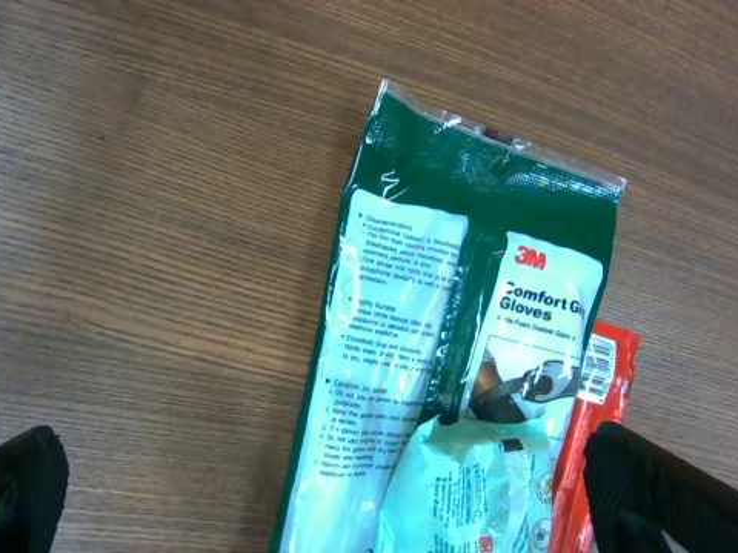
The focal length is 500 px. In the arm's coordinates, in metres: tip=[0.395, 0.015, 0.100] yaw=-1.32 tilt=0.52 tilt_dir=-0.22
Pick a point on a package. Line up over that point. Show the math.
Package: at (474, 240)
Where the gripper would land: (255, 361)
Error right in the picture ~ 0.090 m
Error up in the picture ~ 0.051 m
Picture right, in the arm's axes = (cos(yaw), sin(yaw)) = (cos(-1.32), sin(-1.32)) = (0.248, -0.969)
Picture up, in the arm's axes = (-sin(yaw), cos(yaw)) = (0.969, 0.248)
Move = error right * picture right + error up * picture up = 0.090 * (0.248, -0.969) + 0.051 * (0.969, 0.248) = (0.072, -0.075) m
Target = tip + move = (0.395, 0.015) + (0.072, -0.075) = (0.467, -0.060) m
Length of the move = sqrt(0.072**2 + (-0.075)**2) = 0.104 m
Already lined up (within 0.02 m)? 0.104 >= 0.02, so no
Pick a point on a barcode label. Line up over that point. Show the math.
Barcode label: at (600, 351)
Where the gripper would land: (255, 361)
Error right in the picture ~ 0.163 m
Error up in the picture ~ 0.001 m
Picture right, in the arm's axes = (cos(yaw), sin(yaw)) = (cos(-1.32), sin(-1.32)) = (0.248, -0.969)
Picture up, in the arm's axes = (-sin(yaw), cos(yaw)) = (0.969, 0.248)
Move = error right * picture right + error up * picture up = 0.163 * (0.248, -0.969) + 0.001 * (0.969, 0.248) = (0.041, -0.158) m
Target = tip + move = (0.395, 0.015) + (0.041, -0.158) = (0.436, -0.143) m
Length of the move = sqrt(0.041**2 + (-0.158)**2) = 0.163 m
Already lined up (within 0.02 m)? 0.163 >= 0.02, so no
